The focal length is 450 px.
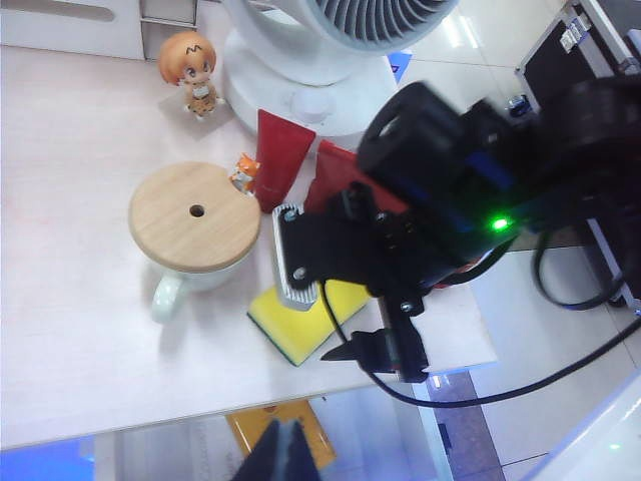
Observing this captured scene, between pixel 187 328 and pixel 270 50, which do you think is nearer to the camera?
pixel 187 328

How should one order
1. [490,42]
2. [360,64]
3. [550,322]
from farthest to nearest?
[490,42], [550,322], [360,64]

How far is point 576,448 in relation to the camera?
456mm

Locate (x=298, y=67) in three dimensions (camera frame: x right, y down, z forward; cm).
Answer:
(-3.3, -19.1, 50.0)

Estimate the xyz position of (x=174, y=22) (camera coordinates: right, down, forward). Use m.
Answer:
(-0.170, -0.242, 0.504)

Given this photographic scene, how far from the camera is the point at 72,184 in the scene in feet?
1.458

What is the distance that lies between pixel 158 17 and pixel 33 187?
0.744 ft

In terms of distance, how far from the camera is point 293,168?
43.2 centimetres

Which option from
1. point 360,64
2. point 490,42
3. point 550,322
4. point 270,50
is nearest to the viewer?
point 270,50

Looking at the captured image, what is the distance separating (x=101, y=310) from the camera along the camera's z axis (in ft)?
1.299

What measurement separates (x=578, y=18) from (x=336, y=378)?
1695 mm

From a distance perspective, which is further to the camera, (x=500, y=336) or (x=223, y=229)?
(x=500, y=336)

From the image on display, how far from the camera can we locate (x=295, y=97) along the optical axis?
0.496 m

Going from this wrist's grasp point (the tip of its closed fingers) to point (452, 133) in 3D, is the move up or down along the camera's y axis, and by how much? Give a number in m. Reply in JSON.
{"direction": "up", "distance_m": 0.096}

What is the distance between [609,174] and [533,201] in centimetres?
3.8

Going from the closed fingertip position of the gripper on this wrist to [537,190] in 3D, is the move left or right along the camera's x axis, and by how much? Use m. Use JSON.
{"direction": "right", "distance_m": 0.121}

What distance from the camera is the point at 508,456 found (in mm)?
1216

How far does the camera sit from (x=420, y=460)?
516mm

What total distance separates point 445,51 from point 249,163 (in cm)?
191.2

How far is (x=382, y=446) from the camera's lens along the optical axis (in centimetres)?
54.7

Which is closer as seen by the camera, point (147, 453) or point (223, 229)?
point (223, 229)

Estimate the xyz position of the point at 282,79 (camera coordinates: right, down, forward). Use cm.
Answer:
(-5.2, -18.1, 50.8)

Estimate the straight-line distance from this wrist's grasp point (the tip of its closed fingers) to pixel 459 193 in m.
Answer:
0.197

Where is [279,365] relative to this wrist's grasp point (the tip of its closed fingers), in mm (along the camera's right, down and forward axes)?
(-36, 74, 318)

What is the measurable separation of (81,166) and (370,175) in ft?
1.094

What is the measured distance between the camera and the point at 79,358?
0.374 m
